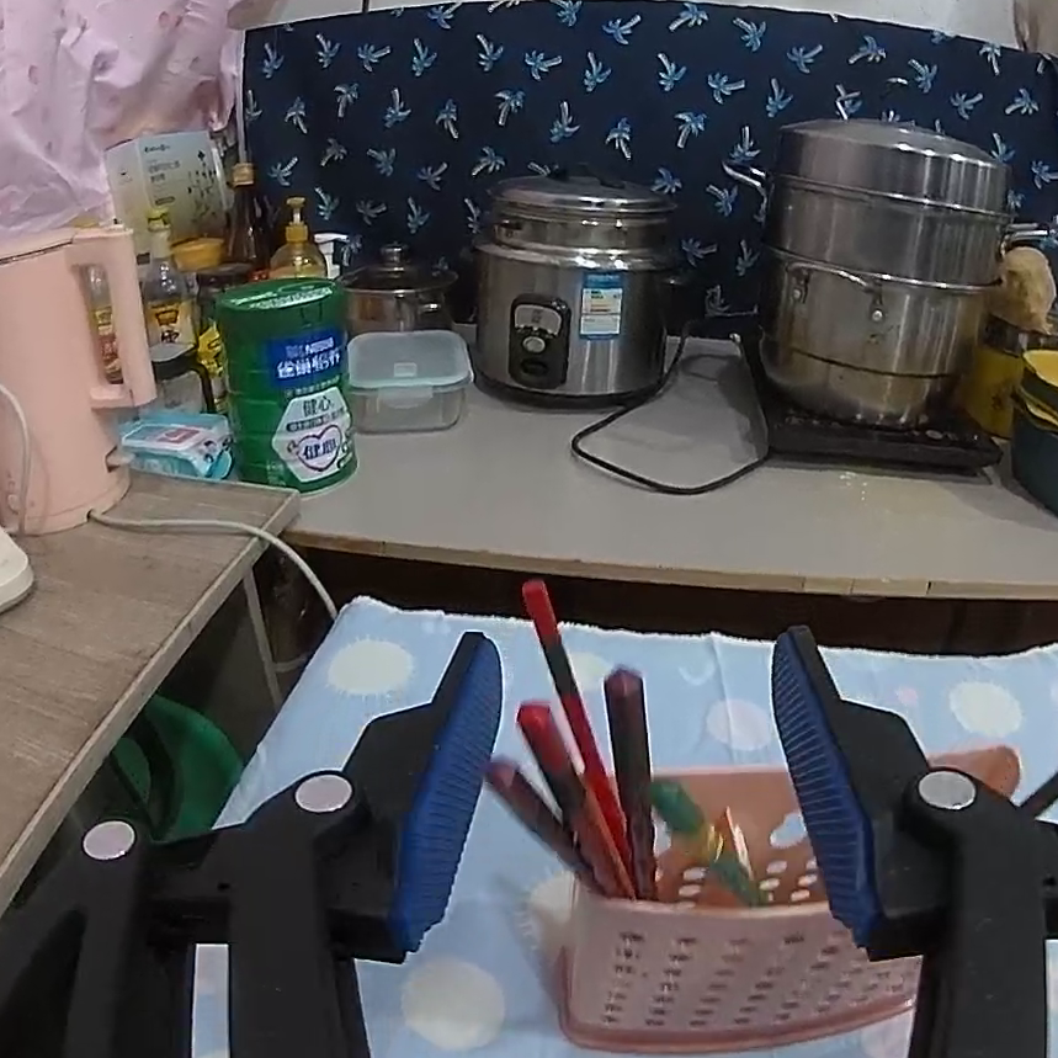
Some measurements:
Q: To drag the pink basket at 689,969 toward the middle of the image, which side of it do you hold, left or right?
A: left
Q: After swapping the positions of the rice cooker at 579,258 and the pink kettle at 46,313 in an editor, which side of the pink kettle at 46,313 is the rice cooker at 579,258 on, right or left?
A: left
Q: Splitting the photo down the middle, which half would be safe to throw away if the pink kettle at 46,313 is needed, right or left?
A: right
